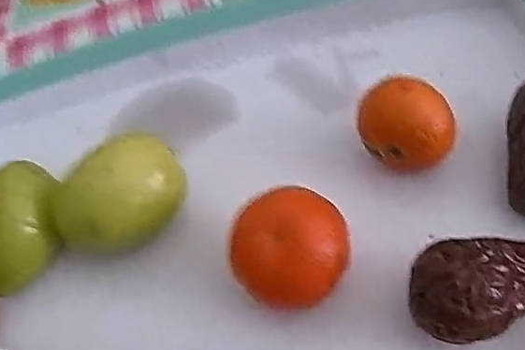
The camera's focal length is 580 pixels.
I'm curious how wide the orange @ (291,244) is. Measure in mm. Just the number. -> 37
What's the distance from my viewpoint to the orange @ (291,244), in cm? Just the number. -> 17.0
